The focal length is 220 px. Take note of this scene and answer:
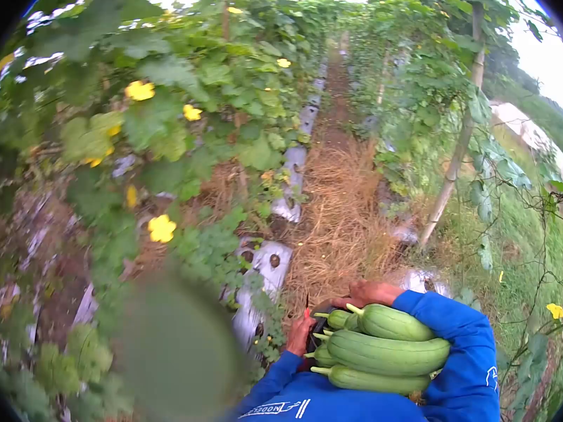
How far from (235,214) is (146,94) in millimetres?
1005

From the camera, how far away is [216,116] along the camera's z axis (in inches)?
40.62

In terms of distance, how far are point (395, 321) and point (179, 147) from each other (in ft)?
2.06

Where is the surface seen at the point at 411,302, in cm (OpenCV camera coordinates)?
(24.8, 17.2, 33.0)

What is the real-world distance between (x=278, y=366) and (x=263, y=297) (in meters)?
0.89

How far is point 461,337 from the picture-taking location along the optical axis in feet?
0.69

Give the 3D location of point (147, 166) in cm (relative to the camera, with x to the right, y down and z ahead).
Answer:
(-41.9, -14.3, 57.2)

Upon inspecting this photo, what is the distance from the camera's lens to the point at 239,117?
1.16 meters

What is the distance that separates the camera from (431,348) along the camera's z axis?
0.756 ft

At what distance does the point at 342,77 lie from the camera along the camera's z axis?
21.759 feet

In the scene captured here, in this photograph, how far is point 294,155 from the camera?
2341mm

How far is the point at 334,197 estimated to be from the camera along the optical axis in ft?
6.46

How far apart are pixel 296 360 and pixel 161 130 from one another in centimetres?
58.5

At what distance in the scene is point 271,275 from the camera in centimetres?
143.4

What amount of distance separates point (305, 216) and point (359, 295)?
4.814ft

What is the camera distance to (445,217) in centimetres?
151.6

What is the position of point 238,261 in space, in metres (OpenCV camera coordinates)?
(-0.286, 0.340, 1.403)

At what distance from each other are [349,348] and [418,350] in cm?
11.8
